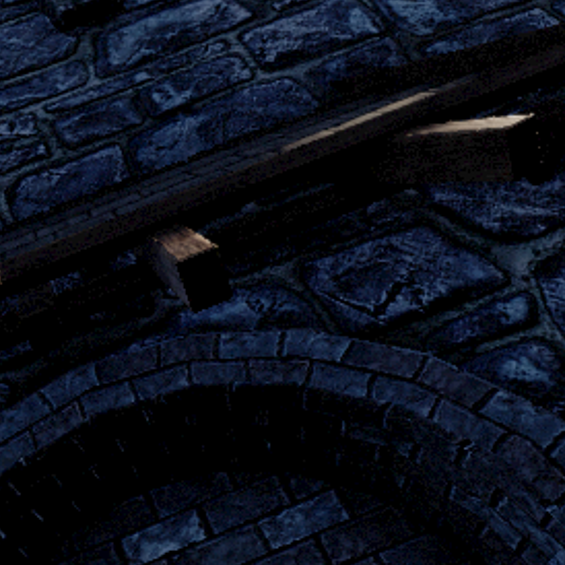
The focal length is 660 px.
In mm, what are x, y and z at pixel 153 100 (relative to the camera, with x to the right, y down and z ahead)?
(-864, -1193, 4301)

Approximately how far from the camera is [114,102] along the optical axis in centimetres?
431

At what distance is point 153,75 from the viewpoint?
447cm

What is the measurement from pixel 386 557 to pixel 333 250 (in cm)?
153

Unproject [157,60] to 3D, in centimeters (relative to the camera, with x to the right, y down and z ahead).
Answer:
(-89, -154, 457)

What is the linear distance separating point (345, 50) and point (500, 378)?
2.49 m

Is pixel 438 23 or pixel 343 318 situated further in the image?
pixel 438 23

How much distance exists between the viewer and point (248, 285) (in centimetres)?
332

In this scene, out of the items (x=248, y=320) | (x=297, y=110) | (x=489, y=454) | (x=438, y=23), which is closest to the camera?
(x=489, y=454)

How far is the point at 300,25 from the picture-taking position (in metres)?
4.74

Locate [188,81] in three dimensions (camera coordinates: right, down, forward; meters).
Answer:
(-0.65, -1.33, 4.41)

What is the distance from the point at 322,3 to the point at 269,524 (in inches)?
140

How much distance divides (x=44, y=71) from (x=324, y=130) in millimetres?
2391

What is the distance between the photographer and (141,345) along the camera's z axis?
3100mm

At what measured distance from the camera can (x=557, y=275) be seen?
3344 millimetres

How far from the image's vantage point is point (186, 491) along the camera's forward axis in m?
3.51

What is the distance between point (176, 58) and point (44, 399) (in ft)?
9.00

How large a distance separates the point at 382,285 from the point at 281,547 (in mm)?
1401

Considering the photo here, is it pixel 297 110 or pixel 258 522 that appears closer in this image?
pixel 258 522

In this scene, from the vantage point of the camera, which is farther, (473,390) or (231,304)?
(231,304)

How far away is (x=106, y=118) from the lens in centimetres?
420

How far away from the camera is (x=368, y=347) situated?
9.82ft

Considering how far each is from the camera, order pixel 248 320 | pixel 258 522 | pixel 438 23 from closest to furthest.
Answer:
pixel 248 320 < pixel 258 522 < pixel 438 23
